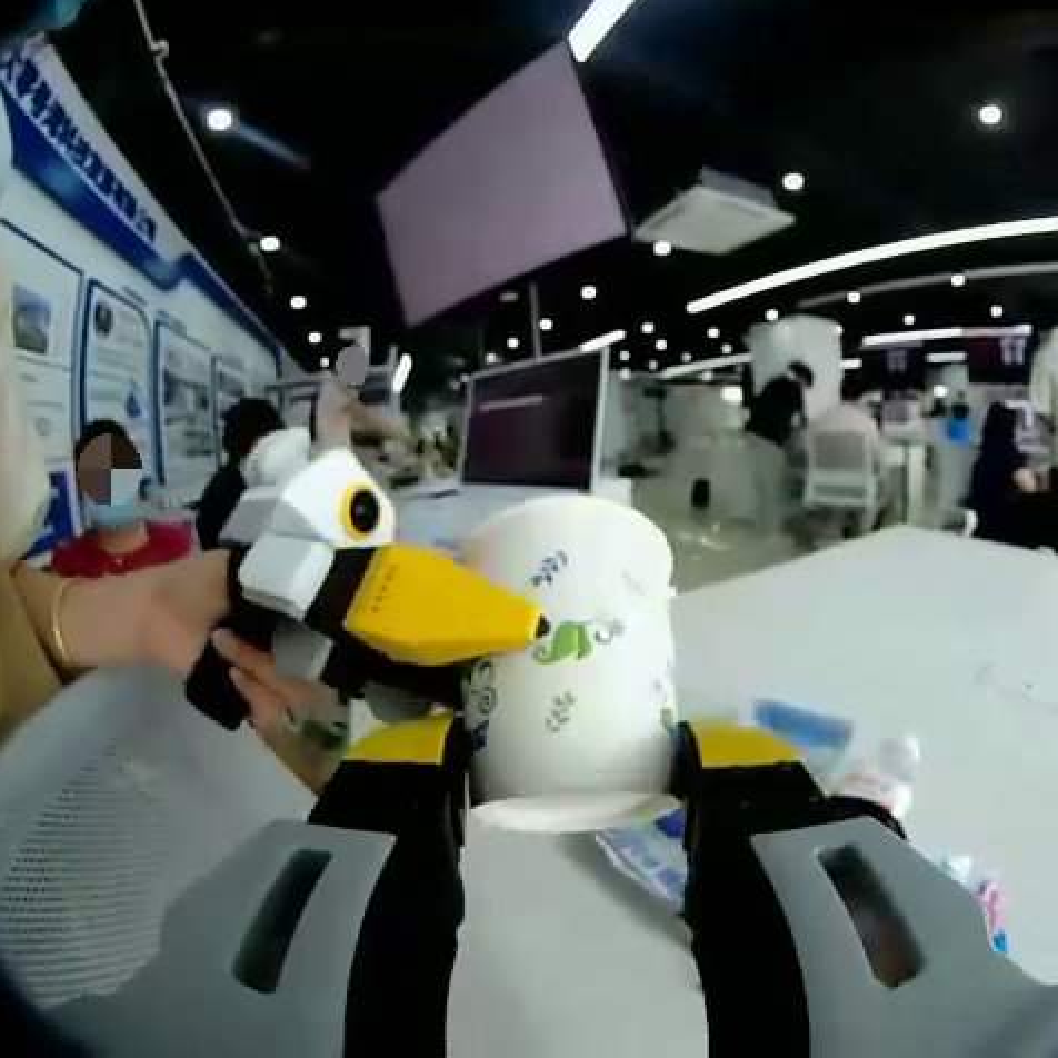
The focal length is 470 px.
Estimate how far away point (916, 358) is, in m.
2.512
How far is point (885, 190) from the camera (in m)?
2.283
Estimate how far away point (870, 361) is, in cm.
281.2
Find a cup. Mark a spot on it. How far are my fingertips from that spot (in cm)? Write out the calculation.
Where the fingertips would meet: at (609, 707), depth ≈ 12.8 cm
Cup: at (572, 714), depth ≈ 9.6 cm
Ahead = object depth − fingertip depth = 9.6 − 12.8 = -3.2 cm
Right of the fingertips ≈ -1.1 cm
Down from the fingertips ≈ -1.2 cm
Total distance = √(ahead² + right² + down²) = √((-3.2)² + (-1.1)² + (-1.2)²) = 3.6 cm
